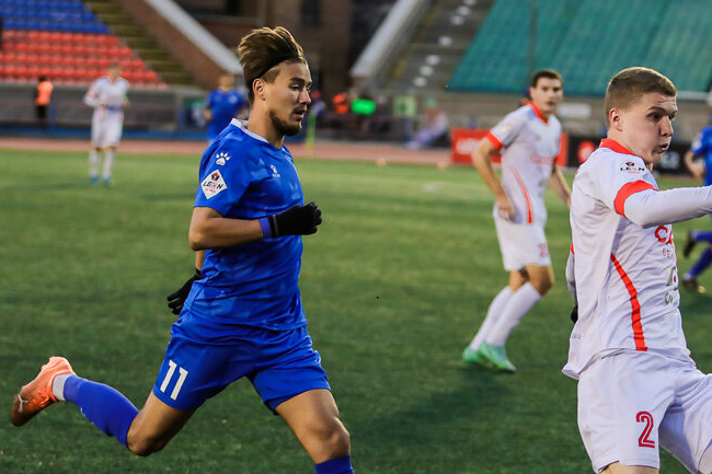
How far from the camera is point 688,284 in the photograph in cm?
1541

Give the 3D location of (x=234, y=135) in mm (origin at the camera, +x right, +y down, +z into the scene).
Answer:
(-460, -387, 5218)

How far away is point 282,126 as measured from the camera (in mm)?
5220

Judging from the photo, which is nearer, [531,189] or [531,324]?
[531,189]

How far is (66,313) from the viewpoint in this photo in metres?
11.9

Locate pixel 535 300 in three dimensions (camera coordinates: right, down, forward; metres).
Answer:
(1.39, 0.49, 10.43)

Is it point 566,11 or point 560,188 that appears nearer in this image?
point 560,188

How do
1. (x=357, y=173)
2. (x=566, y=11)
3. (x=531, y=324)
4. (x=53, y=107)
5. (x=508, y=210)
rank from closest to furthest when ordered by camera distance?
(x=508, y=210), (x=531, y=324), (x=357, y=173), (x=53, y=107), (x=566, y=11)

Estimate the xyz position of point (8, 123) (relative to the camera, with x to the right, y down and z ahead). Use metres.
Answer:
(-10.20, -3.33, 40.52)

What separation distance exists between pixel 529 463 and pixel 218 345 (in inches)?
115

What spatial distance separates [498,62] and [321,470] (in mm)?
45625

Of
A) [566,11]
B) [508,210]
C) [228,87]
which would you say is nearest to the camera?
[508,210]

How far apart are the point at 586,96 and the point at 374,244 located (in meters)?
30.4

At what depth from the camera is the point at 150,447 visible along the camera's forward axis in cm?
552

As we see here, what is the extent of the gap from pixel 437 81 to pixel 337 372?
4130 centimetres

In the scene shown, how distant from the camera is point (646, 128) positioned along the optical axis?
4798 millimetres

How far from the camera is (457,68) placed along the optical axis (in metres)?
50.6

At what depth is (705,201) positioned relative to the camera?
4422 millimetres

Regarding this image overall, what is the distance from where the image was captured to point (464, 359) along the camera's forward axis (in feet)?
34.4

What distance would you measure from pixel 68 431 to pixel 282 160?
10.8 feet

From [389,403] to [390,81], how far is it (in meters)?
43.2

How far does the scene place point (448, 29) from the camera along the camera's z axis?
175 ft

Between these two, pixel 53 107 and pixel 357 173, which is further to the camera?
pixel 53 107
